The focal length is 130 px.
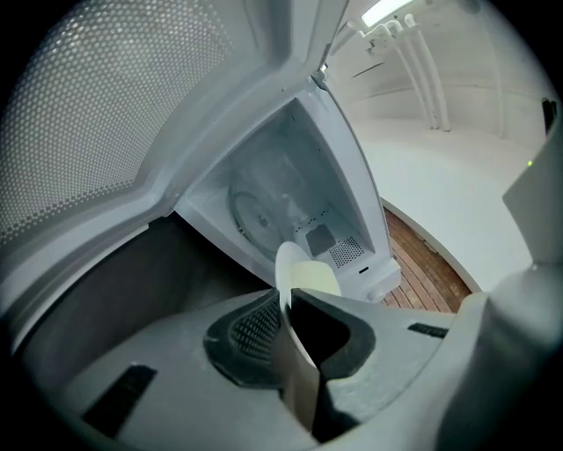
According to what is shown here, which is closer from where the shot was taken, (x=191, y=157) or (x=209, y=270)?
(x=191, y=157)

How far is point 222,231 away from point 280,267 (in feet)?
0.365

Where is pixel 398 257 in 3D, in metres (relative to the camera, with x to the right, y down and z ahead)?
(0.755, 0.225, 0.699)

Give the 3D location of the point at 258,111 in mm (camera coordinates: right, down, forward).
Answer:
(-23, -104, 101)

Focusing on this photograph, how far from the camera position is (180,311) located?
108mm

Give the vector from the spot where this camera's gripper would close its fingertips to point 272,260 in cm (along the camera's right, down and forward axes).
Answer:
(-2.9, 2.0, 15.0)

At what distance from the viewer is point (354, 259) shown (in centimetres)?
25.1

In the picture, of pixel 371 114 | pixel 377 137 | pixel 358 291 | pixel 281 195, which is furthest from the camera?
pixel 371 114

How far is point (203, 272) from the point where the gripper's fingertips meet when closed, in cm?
12.9

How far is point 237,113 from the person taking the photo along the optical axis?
0.273 feet

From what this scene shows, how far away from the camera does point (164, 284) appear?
4.31 inches

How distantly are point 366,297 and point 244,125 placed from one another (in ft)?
1.213

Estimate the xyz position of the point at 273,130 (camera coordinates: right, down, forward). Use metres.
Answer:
(-0.025, -0.244, 0.309)

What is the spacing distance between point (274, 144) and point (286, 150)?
3.7 centimetres

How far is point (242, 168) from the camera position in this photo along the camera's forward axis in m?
0.370

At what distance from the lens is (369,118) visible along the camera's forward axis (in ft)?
7.046

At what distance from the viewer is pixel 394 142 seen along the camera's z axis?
1.205 meters

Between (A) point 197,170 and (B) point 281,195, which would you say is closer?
(A) point 197,170

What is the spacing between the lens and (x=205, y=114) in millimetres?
67

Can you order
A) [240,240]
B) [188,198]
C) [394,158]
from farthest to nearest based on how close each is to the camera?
[394,158], [240,240], [188,198]

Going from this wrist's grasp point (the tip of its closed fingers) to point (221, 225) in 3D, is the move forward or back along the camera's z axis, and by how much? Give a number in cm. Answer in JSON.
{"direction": "forward", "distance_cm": 8.1}

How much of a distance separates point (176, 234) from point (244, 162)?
288mm

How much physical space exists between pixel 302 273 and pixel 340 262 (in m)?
0.167

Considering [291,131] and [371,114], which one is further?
[371,114]

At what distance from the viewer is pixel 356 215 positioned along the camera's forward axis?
200mm

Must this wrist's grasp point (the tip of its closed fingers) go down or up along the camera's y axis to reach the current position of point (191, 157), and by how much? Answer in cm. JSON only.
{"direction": "up", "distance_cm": 10.9}

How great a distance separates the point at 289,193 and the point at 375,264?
0.316 m
